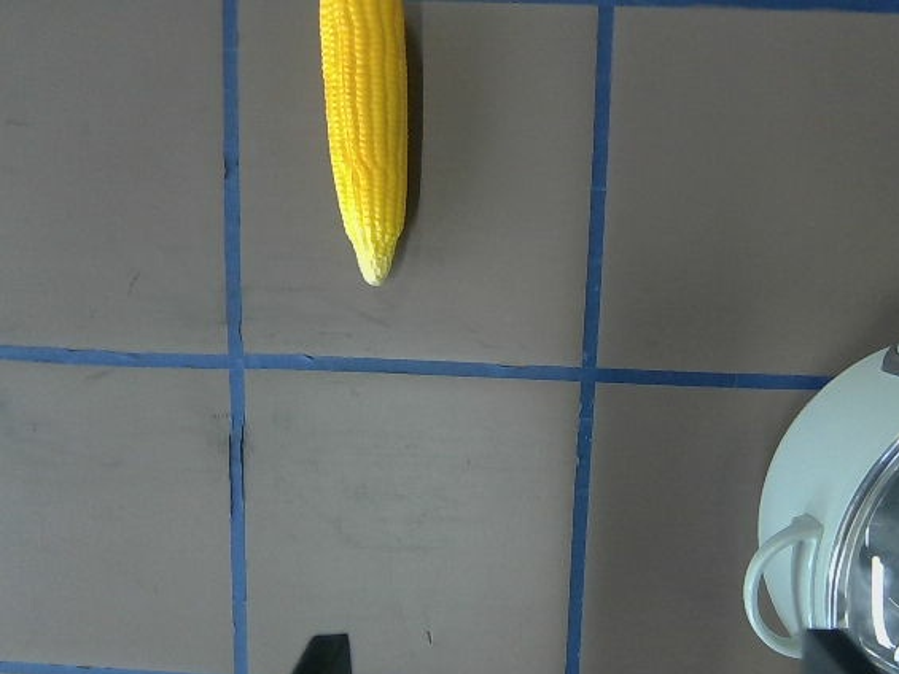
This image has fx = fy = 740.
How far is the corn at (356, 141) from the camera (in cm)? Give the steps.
Physical span ≈ 4.6 cm
Edge pixels: (330, 143), (406, 140)
Apparent span = sqrt((406 - 330)^2 + (143 - 140)^2) = 76 px
Depth = focal length * physical span / apparent span = 740 * 4.6 / 76 = 44.8 cm
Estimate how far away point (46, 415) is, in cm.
51.7
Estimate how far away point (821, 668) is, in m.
0.14
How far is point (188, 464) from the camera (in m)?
0.52
